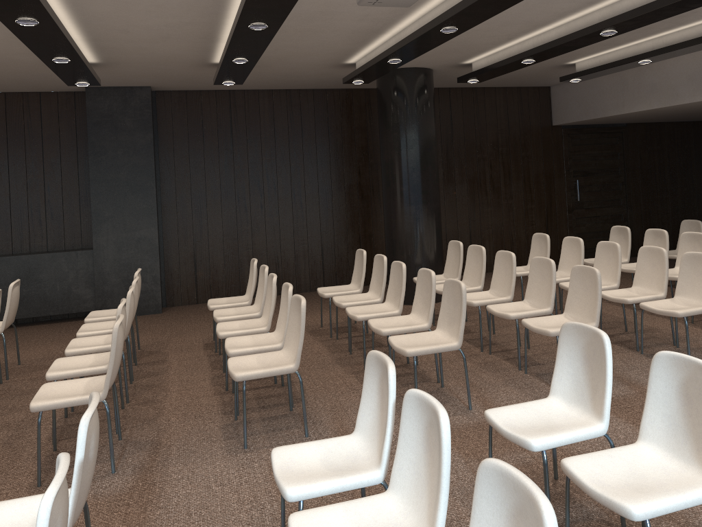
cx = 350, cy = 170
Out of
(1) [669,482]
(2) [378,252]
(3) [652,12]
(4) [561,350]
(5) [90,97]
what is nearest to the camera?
(1) [669,482]

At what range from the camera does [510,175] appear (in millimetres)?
10360

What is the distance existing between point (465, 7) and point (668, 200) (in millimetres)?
8774

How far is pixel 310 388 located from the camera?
5.00m

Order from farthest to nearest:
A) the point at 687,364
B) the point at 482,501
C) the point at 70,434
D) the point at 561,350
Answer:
1. the point at 70,434
2. the point at 561,350
3. the point at 687,364
4. the point at 482,501

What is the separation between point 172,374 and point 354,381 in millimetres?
1747

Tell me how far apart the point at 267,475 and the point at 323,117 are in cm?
646

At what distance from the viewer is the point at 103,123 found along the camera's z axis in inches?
322

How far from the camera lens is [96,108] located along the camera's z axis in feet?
26.8

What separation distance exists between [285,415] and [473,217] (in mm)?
6325

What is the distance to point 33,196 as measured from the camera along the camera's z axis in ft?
27.1

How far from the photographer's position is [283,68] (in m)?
7.62

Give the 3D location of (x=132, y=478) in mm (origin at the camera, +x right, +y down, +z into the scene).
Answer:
(-1308, 1843, 3599)

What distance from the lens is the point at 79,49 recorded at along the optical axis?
5258mm

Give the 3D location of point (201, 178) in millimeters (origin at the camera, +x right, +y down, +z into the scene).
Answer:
(-2209, 110, 8901)

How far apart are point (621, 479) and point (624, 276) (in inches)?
294

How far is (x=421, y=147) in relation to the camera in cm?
800

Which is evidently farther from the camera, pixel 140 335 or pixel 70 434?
pixel 140 335

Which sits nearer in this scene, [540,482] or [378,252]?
[540,482]

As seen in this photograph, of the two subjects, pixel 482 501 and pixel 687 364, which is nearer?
pixel 482 501

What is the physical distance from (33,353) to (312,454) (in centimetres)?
507

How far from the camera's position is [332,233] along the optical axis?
9444mm

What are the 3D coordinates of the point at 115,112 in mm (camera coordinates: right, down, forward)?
(-3222, -799, 8222)
